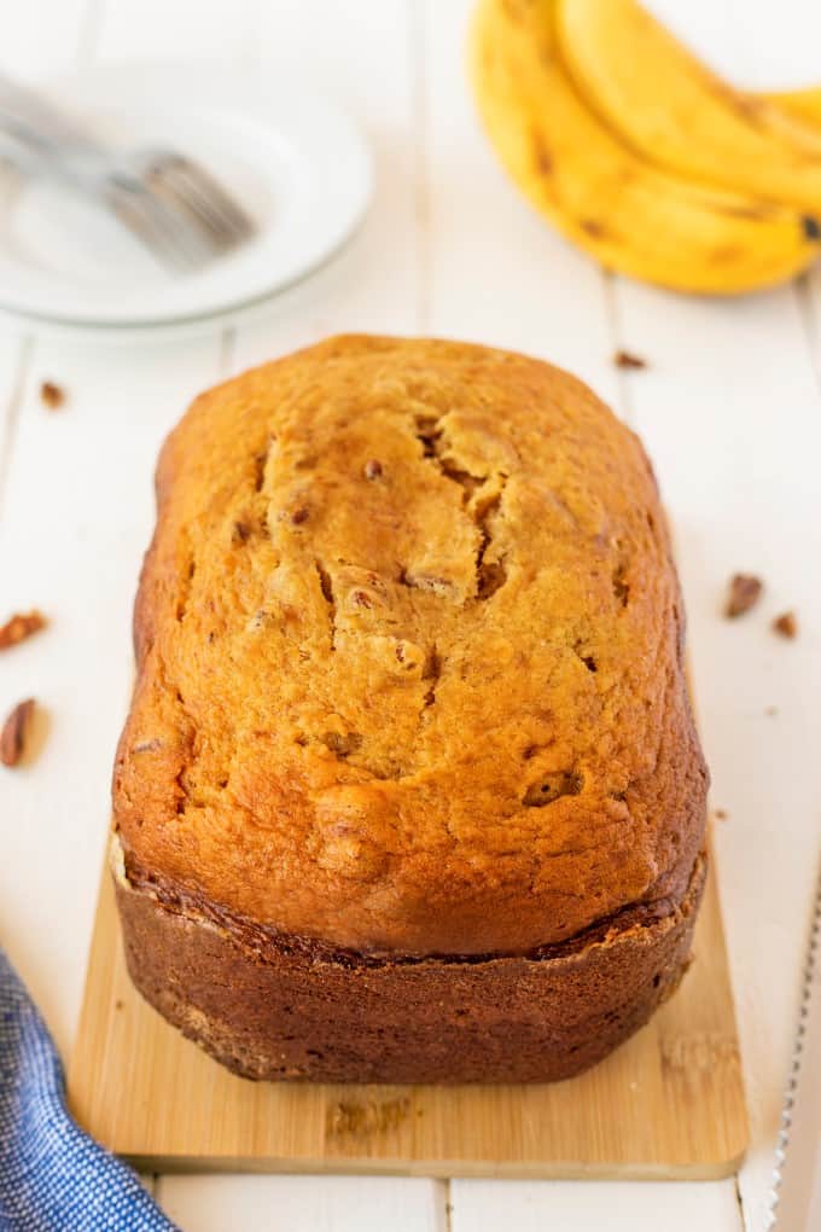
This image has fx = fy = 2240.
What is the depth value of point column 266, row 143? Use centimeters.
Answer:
76.7 cm
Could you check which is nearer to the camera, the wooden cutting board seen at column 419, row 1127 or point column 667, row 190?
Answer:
The wooden cutting board seen at column 419, row 1127
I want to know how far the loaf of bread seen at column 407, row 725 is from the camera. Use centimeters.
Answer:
49.1 cm
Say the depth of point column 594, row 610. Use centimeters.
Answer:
51.1 cm
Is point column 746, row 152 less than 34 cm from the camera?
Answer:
No
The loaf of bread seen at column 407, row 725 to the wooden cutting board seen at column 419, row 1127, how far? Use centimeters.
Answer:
9.8 cm
